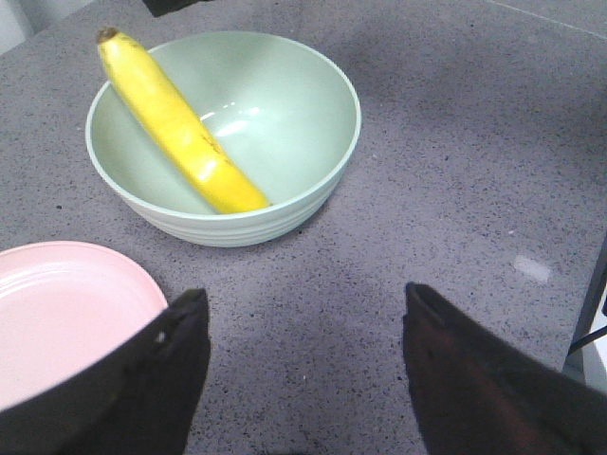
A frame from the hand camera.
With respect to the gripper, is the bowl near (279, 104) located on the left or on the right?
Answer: left
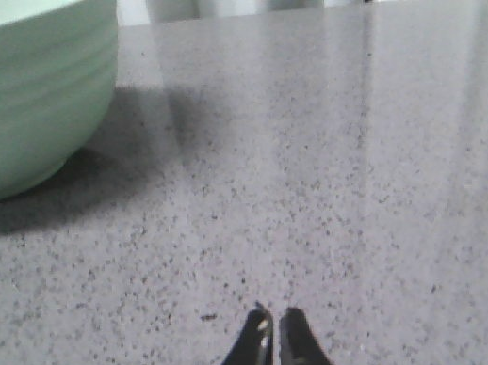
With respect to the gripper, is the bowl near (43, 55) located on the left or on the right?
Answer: left
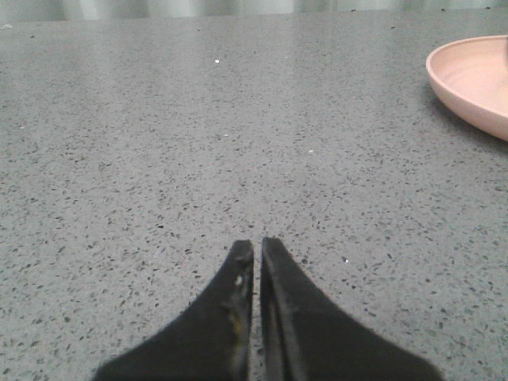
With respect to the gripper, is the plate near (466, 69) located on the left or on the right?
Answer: right
